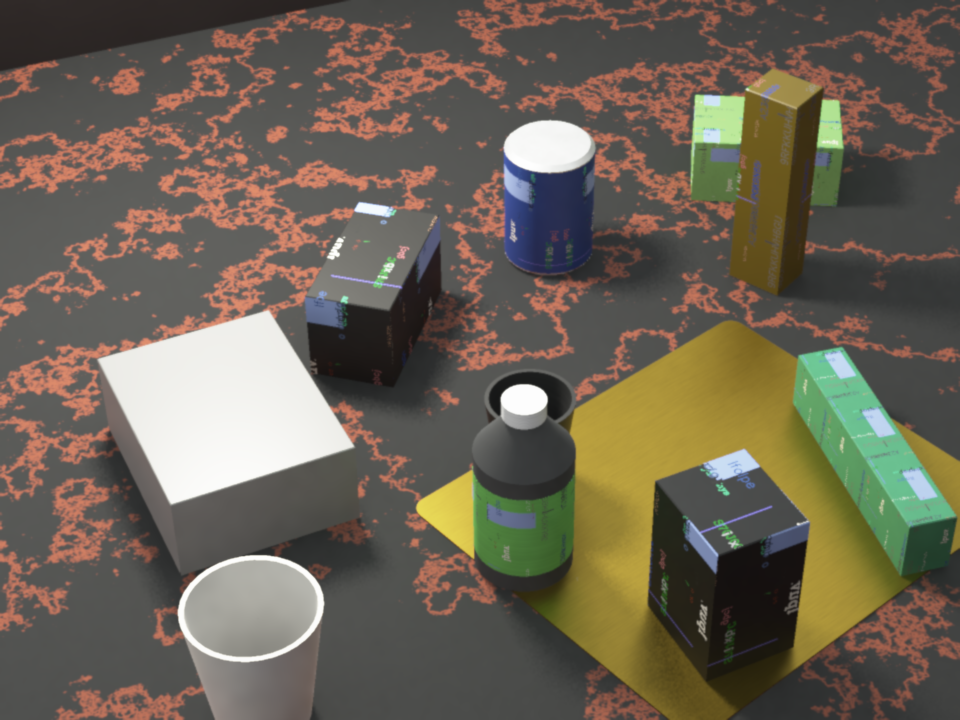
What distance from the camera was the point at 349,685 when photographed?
1.292m

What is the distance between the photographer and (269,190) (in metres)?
1.739

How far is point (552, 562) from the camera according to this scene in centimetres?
134.5

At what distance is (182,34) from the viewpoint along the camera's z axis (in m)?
1.953

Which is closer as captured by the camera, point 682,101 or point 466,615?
point 466,615

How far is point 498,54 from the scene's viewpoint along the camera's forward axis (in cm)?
191.6

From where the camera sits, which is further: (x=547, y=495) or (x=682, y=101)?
(x=682, y=101)

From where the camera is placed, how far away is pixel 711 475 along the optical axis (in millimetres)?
1271

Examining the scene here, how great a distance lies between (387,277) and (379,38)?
0.502m

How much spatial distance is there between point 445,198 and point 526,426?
482mm

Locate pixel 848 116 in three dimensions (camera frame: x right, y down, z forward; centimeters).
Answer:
(34.2, -22.6, 182.3)

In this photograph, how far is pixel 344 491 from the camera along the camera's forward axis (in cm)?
139.2

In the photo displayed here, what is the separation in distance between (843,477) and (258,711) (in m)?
0.473

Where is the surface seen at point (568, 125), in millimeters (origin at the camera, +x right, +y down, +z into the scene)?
(73, -192, 1613)

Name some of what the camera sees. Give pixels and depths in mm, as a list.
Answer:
- box [775, 180]: 1548 mm

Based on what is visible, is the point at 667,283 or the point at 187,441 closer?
the point at 187,441

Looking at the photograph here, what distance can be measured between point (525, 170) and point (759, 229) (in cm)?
19.5

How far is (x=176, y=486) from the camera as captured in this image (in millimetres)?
1342
